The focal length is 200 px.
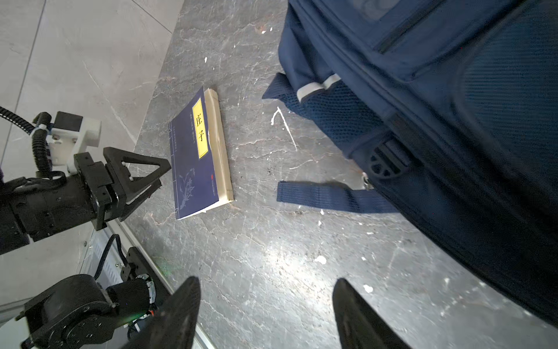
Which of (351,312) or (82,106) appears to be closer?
(351,312)

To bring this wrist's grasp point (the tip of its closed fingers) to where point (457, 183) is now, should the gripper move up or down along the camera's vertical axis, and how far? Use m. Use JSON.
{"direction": "up", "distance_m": 0.045}

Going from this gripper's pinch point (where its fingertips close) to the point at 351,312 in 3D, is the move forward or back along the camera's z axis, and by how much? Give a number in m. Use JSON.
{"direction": "back", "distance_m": 0.020}

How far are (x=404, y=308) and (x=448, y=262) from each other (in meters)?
0.057

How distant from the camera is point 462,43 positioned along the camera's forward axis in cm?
14.1

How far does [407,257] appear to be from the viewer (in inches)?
7.38

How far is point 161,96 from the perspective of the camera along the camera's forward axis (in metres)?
0.444

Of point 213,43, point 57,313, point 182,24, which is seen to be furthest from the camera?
point 182,24

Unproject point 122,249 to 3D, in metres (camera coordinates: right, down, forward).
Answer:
(-0.333, 0.161, 0.446)

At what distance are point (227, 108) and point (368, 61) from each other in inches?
8.79

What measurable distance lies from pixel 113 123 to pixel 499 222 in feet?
2.232

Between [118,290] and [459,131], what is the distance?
1.553 ft

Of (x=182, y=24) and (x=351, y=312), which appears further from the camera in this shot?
(x=182, y=24)

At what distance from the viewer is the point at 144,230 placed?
415 mm

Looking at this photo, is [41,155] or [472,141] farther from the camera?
[41,155]

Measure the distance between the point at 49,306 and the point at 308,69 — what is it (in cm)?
44.6

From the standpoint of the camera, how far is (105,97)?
0.471 m

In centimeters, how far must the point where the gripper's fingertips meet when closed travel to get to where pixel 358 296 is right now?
4.1

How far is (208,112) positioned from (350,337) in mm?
312

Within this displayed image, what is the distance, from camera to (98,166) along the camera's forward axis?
0.244 m

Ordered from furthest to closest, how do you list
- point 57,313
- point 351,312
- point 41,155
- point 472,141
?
point 57,313, point 41,155, point 472,141, point 351,312

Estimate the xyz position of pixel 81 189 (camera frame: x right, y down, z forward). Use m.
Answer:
(-0.223, 0.017, 0.234)

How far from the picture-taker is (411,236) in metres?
0.188

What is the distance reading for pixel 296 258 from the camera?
24.2cm

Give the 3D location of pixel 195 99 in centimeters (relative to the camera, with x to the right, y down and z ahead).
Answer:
(-12.6, -12.3, 34.1)

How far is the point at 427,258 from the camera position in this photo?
180 millimetres

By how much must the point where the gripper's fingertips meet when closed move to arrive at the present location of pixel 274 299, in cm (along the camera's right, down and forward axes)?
(0.9, 10.0, 15.6)
